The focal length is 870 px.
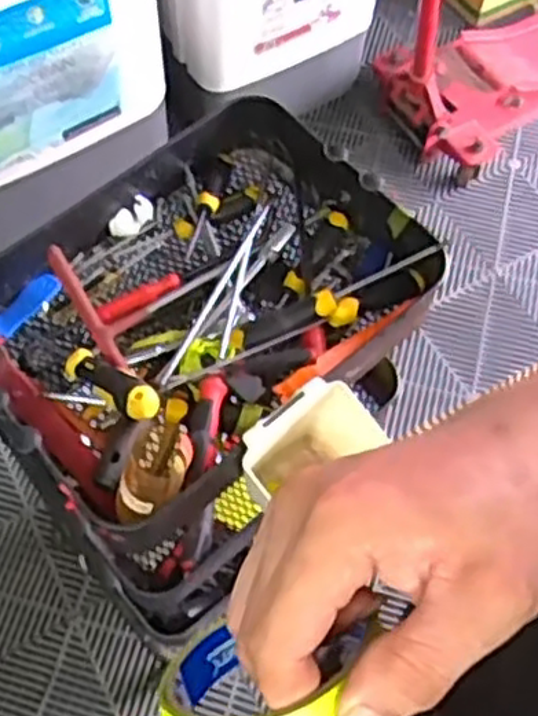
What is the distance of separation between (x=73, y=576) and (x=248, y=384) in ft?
2.532

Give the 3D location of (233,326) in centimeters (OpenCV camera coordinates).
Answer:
(-3.6, -3.3, 84.6)

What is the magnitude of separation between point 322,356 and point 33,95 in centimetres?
74.6

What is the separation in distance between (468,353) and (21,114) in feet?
3.006

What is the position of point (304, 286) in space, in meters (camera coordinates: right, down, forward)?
(0.034, -0.074, 0.878)

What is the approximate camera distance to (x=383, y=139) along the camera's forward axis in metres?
1.779

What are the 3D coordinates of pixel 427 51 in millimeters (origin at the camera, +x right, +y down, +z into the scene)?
(311, -611, 1713)

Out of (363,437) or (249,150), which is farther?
(249,150)

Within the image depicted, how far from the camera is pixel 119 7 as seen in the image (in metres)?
1.268

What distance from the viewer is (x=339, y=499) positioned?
269mm

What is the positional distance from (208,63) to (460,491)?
1455mm

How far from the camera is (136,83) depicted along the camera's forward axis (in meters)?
1.438

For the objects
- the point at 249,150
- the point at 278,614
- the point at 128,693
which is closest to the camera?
the point at 278,614

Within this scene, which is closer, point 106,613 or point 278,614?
point 278,614

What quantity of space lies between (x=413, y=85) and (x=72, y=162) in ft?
2.294

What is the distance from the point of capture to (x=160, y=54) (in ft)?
4.700

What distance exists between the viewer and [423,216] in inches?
70.25

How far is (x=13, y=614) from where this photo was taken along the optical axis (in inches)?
55.78

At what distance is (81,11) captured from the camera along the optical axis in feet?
4.001

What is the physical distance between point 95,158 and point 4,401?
0.852 m

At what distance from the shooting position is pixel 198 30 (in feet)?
5.028

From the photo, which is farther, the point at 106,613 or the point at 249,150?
the point at 106,613

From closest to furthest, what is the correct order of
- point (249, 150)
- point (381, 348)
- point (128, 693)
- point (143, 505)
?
point (143, 505) < point (381, 348) < point (249, 150) < point (128, 693)
